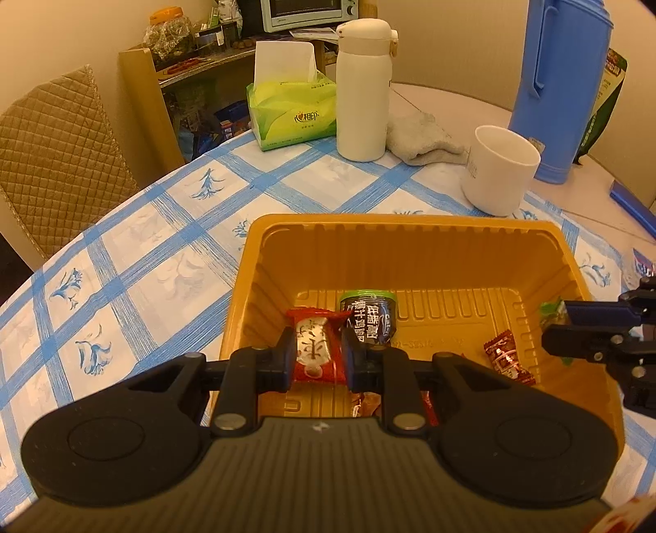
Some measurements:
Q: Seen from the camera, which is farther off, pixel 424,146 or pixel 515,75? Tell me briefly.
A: Pixel 515,75.
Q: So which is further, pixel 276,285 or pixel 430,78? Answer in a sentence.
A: The more distant is pixel 430,78.
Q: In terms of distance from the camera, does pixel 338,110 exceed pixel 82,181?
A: No
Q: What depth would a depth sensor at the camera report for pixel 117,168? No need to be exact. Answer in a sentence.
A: It's about 80 centimeters away.
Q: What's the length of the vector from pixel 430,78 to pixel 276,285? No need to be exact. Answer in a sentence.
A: It comes to 113 centimeters.
